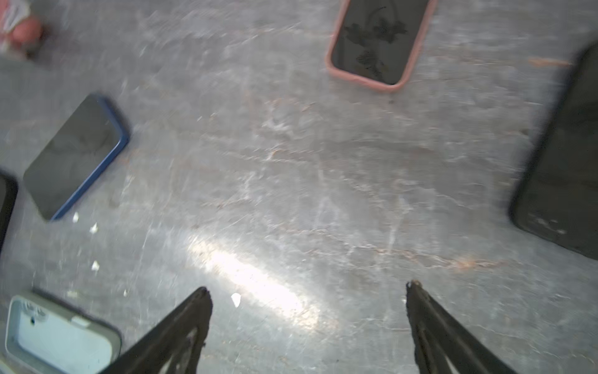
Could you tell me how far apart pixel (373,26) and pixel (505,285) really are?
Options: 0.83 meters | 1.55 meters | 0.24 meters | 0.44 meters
0.24 meters
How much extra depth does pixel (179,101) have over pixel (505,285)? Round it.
0.06 meters.
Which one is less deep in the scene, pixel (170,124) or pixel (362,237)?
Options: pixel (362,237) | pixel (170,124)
pixel (362,237)
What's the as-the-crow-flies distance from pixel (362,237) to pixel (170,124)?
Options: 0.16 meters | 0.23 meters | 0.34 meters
0.23 meters
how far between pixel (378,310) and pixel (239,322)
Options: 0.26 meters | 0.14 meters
0.14 meters
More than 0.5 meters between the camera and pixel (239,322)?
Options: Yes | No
No
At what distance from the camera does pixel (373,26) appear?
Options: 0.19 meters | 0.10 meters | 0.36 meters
0.19 meters
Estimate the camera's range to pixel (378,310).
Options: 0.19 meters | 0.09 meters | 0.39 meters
0.19 meters
